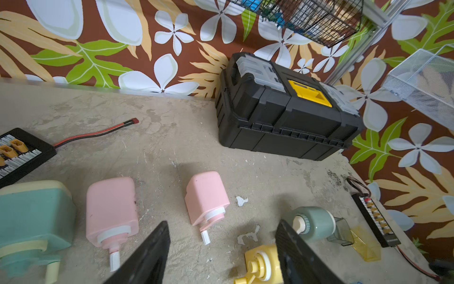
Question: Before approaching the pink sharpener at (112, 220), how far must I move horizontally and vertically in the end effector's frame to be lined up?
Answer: left 13.7 cm / down 8.1 cm

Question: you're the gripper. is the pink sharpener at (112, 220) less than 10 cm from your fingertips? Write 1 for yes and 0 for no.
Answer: 0

